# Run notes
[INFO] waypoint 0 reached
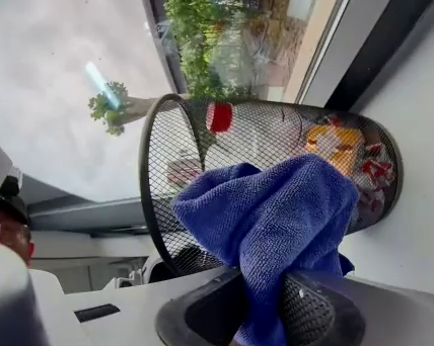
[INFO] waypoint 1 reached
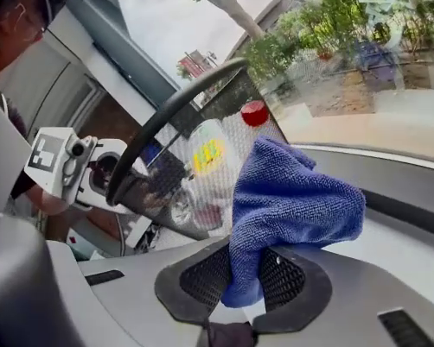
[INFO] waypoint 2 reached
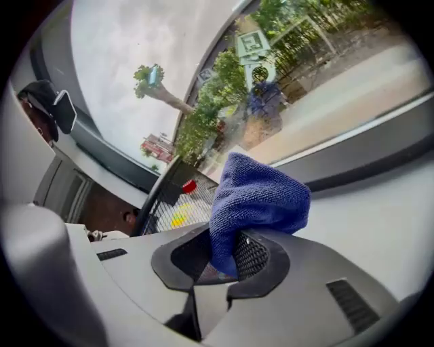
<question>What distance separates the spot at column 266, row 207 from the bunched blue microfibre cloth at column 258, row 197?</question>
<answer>12 millimetres</answer>
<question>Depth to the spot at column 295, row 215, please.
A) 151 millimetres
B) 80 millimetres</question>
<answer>B</answer>
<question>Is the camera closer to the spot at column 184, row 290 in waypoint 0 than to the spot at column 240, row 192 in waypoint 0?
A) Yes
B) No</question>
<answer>A</answer>
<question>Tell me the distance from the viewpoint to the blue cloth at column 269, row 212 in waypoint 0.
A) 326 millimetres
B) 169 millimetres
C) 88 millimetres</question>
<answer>C</answer>
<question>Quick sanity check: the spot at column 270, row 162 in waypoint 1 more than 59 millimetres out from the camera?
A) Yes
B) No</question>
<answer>A</answer>
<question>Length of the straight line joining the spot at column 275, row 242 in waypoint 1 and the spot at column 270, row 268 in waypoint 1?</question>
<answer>20 millimetres</answer>
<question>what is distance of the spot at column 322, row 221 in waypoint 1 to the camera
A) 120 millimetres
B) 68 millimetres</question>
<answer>B</answer>
